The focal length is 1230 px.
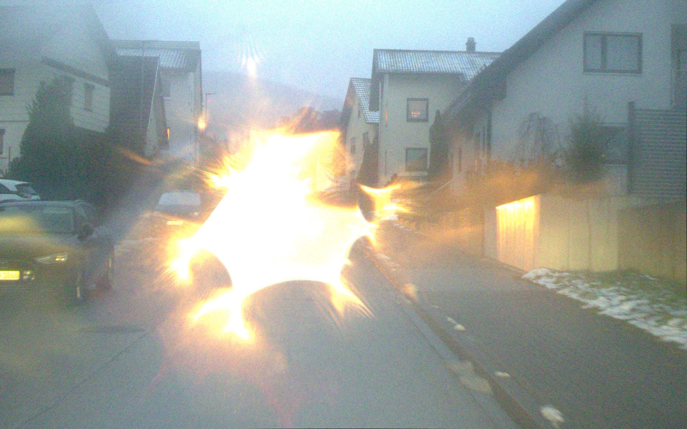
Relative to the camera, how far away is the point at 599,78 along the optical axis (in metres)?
37.6

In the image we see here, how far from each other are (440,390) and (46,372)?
325 cm

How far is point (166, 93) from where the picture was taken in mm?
69038

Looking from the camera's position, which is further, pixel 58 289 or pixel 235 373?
pixel 58 289

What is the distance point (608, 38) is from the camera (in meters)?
38.0

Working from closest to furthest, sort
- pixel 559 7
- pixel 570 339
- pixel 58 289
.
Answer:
pixel 570 339 → pixel 58 289 → pixel 559 7

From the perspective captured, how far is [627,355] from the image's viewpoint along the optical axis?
10647mm

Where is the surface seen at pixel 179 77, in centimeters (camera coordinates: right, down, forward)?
(-1024, -831, 7746)

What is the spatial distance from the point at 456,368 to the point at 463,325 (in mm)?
2655

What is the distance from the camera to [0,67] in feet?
162

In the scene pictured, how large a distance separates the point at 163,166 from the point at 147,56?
817cm

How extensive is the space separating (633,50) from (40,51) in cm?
2388

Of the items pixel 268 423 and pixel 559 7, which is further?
pixel 559 7

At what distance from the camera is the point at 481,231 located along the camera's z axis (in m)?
27.2

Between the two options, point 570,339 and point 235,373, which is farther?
point 570,339

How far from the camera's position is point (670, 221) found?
60.3 feet

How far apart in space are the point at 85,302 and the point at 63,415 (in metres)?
7.97

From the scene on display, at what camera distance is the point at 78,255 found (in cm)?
1615

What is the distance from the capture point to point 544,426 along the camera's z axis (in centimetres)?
769

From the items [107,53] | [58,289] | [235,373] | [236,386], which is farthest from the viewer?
[107,53]

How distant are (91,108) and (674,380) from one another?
4542cm

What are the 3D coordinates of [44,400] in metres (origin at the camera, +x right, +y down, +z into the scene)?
(-2.14, 1.37, 8.85)

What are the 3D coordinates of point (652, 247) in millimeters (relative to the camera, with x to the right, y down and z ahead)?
(4873, 580, 19203)
